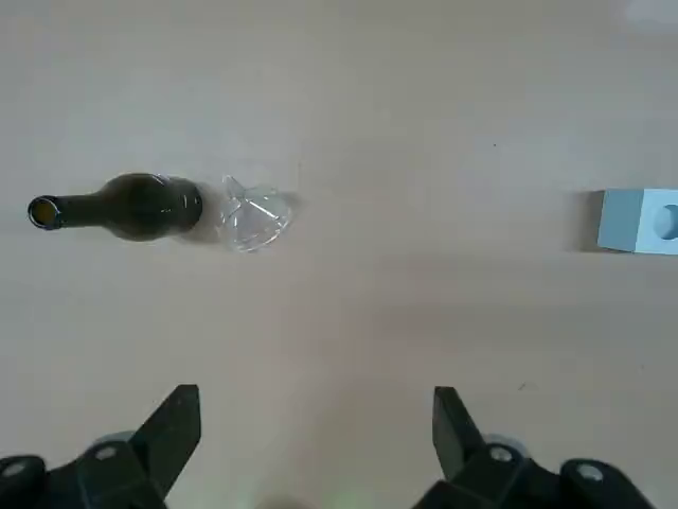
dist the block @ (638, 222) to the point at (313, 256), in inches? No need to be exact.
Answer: 18
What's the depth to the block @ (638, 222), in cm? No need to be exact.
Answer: 57
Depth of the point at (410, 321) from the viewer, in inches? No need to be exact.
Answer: 26
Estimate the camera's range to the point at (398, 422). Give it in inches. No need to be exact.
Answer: 27
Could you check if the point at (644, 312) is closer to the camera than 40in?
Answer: Yes
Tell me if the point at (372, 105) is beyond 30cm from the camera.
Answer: Yes
